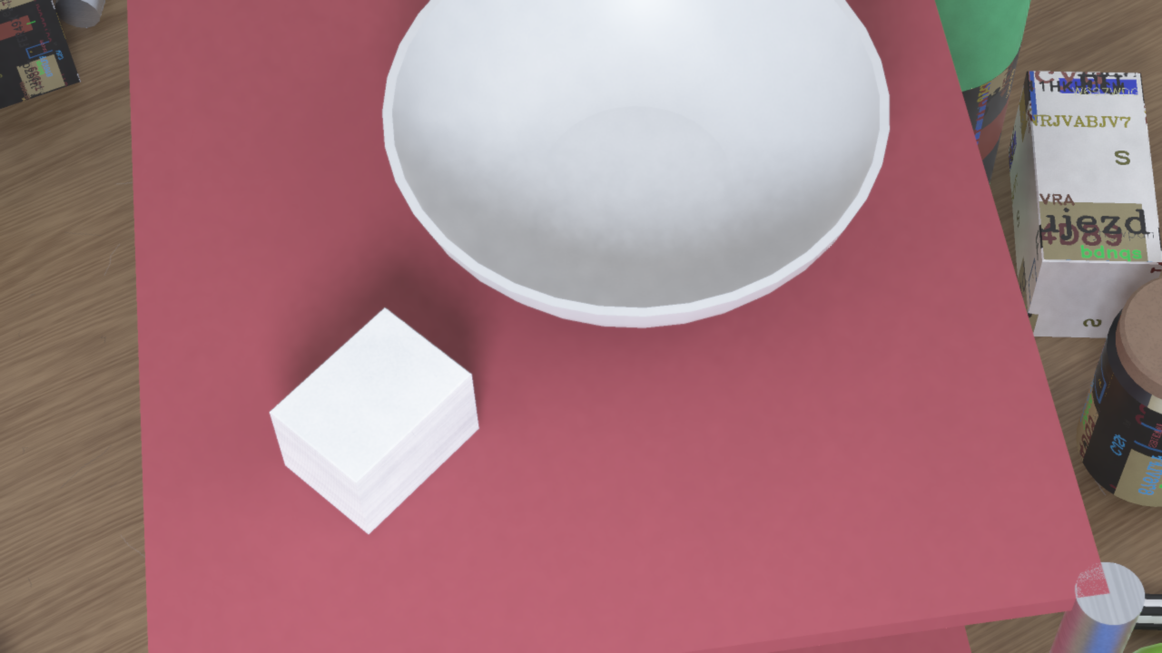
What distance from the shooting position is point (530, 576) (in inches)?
25.41

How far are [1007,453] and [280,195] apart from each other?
25.2 cm

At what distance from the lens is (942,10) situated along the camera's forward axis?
1.003 m

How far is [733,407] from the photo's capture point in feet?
2.213

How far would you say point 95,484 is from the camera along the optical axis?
3.700 feet

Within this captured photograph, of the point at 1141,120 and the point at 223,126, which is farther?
the point at 1141,120

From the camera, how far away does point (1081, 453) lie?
1110 millimetres

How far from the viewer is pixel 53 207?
1.224 meters

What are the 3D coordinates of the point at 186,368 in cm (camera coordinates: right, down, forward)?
(-12.5, 1.3, 68.8)

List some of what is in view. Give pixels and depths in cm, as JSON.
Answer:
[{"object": "box", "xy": [1082, 199], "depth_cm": 111.9}]

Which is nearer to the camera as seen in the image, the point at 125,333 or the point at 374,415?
the point at 374,415

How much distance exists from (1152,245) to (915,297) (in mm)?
448

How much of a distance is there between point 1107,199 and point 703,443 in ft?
1.697

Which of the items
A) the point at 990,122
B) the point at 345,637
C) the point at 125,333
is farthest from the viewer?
the point at 125,333

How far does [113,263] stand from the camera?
1202 millimetres

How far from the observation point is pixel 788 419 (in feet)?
2.204

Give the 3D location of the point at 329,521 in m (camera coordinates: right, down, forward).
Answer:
(-0.076, 0.059, 0.657)

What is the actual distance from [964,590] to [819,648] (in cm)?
21.2
